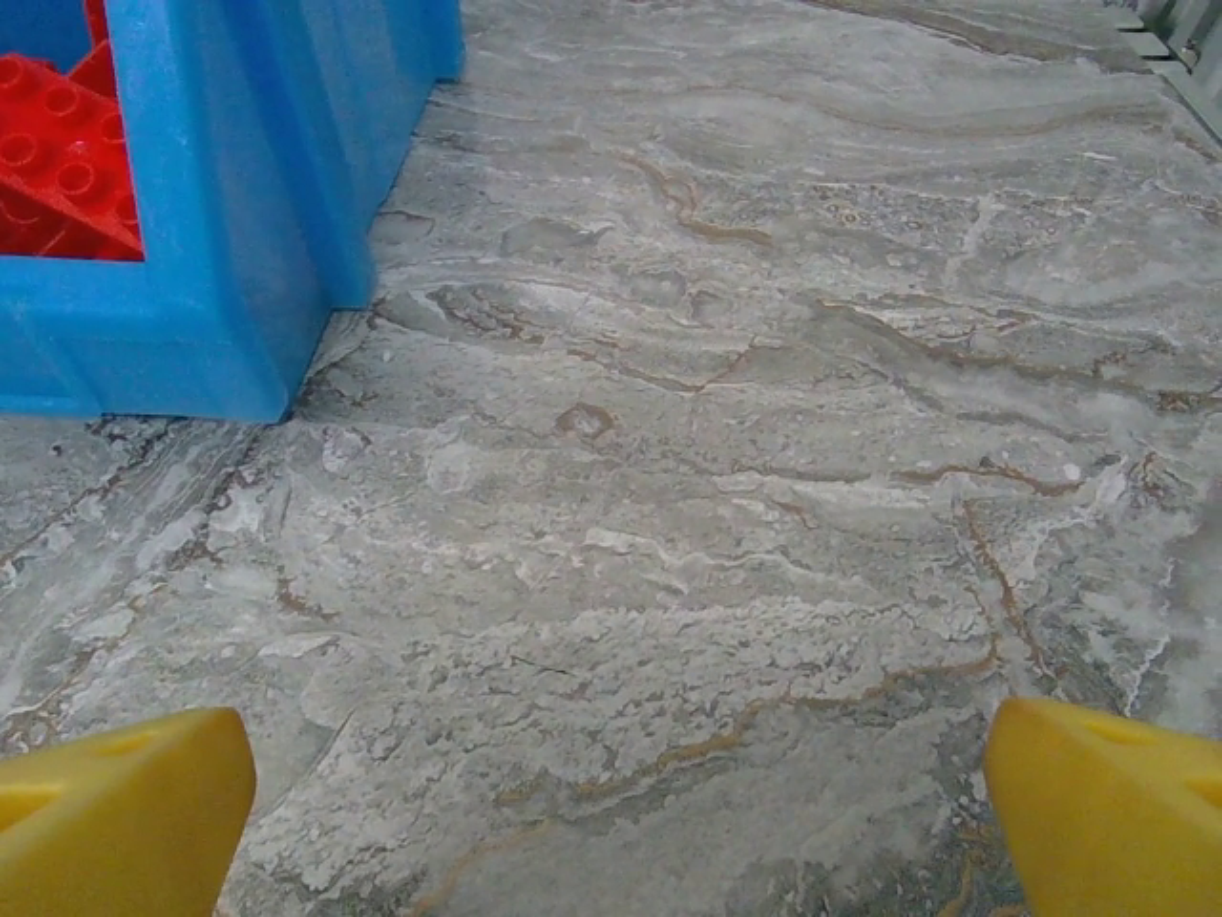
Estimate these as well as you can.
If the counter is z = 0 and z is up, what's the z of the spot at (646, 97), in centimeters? Around 0.0 cm
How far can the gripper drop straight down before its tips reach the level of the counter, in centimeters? Around 5.5 cm
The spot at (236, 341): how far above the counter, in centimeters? Around 4.5 cm
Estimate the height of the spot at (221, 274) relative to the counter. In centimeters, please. Around 5.9 cm
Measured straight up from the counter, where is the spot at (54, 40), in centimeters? Around 2.5 cm
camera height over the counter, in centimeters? Around 15.1 cm
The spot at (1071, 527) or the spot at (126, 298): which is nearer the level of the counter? The spot at (1071, 527)
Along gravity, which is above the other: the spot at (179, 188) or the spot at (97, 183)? The spot at (179, 188)
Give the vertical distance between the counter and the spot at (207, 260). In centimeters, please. Around 6.3 cm
